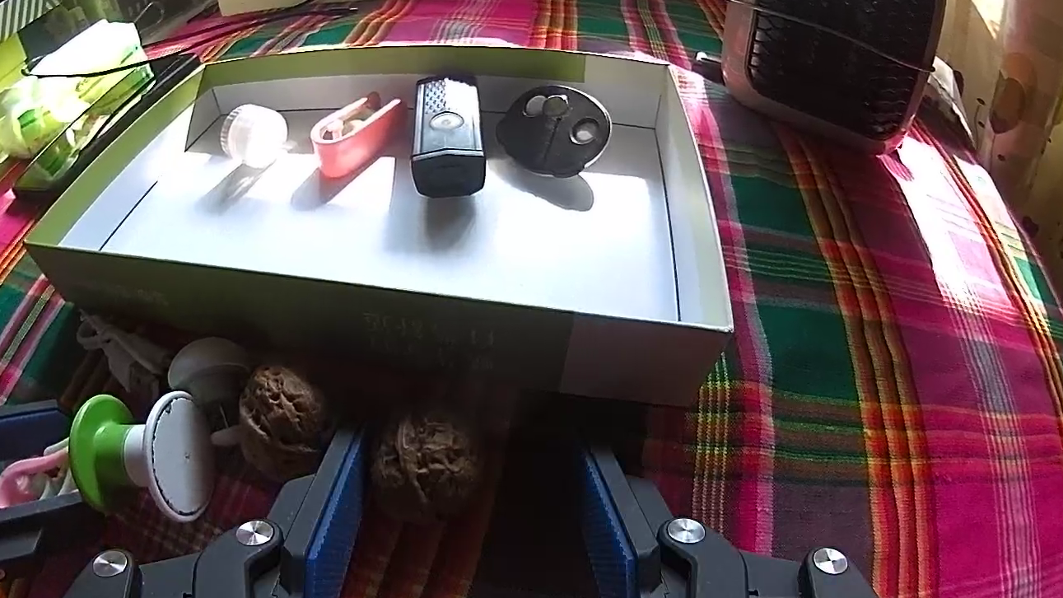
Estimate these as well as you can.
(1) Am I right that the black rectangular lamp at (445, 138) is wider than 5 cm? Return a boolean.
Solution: False
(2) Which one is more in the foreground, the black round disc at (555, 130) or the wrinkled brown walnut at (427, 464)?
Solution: The wrinkled brown walnut.
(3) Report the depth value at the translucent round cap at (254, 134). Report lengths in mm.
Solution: 202 mm.
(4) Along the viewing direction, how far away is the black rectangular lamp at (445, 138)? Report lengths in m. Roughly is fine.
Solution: 0.18 m.
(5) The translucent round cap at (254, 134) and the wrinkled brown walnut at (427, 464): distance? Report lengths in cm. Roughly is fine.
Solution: 17 cm.
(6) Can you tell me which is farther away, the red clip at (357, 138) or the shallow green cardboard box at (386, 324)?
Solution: The red clip.
